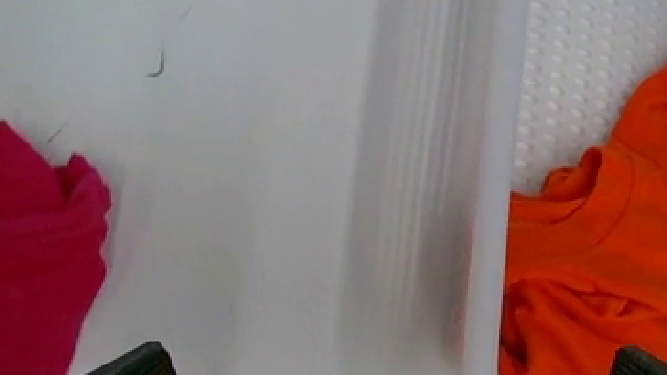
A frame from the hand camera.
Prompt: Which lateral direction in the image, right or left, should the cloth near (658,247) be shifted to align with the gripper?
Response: Left

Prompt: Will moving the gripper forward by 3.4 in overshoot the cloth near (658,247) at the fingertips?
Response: No

